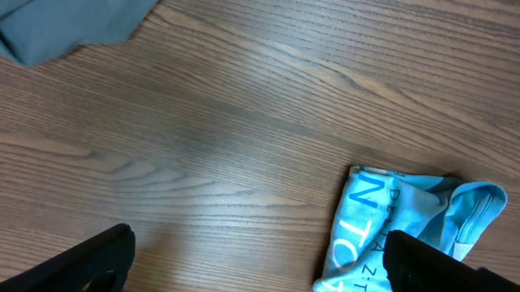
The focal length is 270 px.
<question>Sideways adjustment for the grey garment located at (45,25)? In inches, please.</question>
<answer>Left 6 inches</answer>
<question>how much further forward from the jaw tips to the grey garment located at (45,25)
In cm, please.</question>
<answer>13 centimetres</answer>
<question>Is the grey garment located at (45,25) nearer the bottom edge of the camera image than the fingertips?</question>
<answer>No</answer>
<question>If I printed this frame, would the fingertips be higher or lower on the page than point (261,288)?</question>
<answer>Higher</answer>
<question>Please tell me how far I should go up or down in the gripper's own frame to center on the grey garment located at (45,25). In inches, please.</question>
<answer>Up 3 inches</answer>
